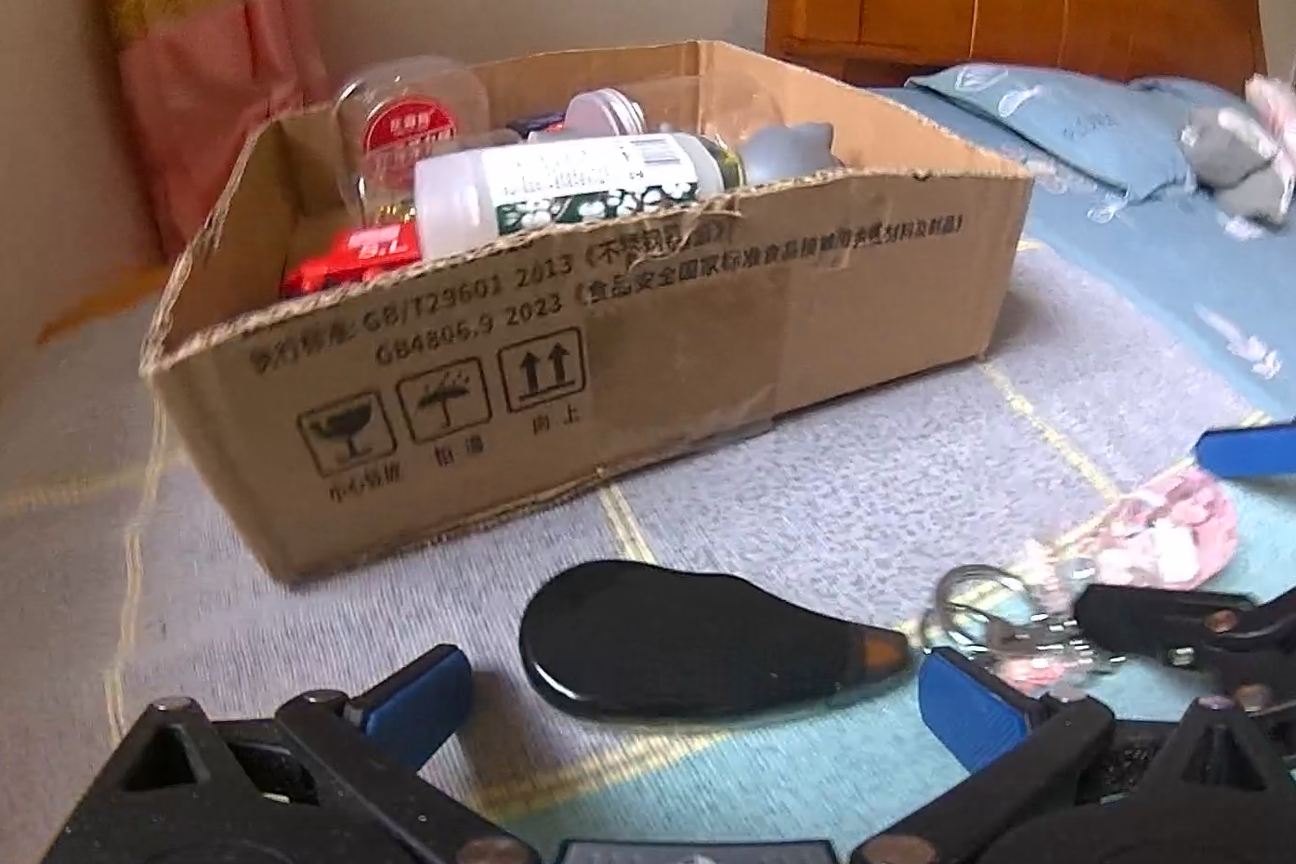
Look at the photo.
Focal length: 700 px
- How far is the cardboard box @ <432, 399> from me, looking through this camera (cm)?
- About 14.7 centimeters
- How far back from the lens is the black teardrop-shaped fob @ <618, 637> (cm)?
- About 14.7 centimeters
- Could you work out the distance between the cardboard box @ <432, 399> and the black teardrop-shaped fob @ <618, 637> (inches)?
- About 2.6 inches
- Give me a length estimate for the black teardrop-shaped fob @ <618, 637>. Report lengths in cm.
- About 8.6 centimeters
